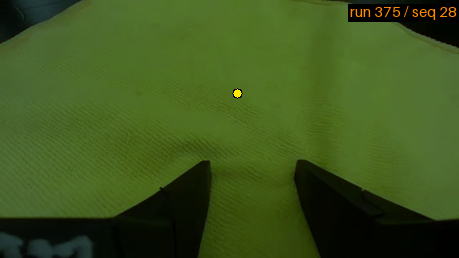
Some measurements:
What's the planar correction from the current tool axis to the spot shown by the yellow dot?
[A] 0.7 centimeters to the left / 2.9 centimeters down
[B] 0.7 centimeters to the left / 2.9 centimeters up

B

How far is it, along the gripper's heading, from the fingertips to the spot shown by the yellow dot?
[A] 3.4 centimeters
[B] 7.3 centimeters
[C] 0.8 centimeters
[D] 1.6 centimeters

A

